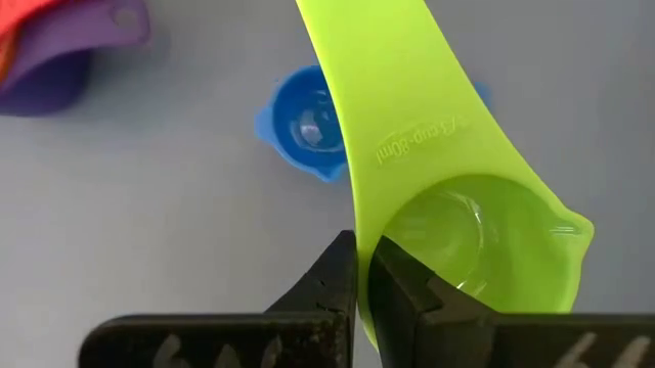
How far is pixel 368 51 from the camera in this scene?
0.082m

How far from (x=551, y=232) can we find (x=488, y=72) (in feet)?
0.447

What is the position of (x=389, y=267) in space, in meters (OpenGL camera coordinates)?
(0.014, -0.019, -0.078)

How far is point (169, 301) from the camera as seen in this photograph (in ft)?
0.743

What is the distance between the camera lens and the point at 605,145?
19.4 centimetres

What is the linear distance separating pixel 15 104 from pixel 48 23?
62 millimetres

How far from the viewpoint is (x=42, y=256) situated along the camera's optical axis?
23.4cm

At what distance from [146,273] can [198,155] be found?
8.9 cm

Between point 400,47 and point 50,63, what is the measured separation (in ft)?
0.716

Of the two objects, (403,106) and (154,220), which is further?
(154,220)

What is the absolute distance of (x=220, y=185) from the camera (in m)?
0.218

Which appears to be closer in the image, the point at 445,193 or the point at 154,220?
the point at 445,193

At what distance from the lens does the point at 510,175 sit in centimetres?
8.5

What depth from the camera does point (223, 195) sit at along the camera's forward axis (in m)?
0.218

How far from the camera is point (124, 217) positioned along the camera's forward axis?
0.226 meters

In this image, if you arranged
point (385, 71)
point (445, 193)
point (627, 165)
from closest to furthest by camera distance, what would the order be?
point (385, 71)
point (445, 193)
point (627, 165)

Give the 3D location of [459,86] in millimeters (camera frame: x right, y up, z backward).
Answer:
(32, 25, -83)

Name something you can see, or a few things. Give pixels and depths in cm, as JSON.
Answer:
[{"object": "lime green measuring cup", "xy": [449, 204], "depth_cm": 11.2}]
